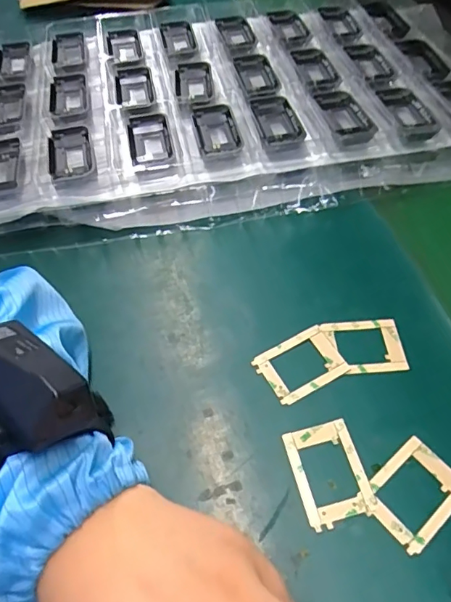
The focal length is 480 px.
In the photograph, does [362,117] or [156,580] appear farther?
[362,117]

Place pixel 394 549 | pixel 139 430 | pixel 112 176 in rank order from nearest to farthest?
pixel 394 549 < pixel 139 430 < pixel 112 176

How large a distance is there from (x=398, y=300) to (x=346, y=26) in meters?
0.365

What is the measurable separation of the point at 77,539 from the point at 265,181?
0.288 meters

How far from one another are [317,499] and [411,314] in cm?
14.7

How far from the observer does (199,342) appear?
0.346 meters

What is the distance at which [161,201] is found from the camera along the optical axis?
15.86 inches

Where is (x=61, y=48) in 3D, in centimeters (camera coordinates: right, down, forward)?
(-18.0, -27.8, 51.1)

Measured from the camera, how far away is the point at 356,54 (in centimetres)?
49.0

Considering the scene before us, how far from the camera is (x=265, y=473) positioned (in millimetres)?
293

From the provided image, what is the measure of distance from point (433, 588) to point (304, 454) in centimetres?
8.9

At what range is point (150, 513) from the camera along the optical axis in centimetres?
23.4

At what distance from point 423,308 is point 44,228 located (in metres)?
0.306

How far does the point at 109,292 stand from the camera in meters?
0.383

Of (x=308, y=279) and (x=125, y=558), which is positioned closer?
(x=125, y=558)

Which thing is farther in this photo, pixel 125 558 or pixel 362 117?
pixel 362 117

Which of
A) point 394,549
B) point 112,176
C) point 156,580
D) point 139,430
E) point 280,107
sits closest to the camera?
point 156,580

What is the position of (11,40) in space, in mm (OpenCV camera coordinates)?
(-241, -293, 523)

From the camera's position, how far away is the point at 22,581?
21.8 cm

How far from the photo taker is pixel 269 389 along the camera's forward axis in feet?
1.058

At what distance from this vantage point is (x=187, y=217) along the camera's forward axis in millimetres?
411

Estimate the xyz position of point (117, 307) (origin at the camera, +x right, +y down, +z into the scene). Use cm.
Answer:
(-8.2, 0.4, 37.1)

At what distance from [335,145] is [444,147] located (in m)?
0.102
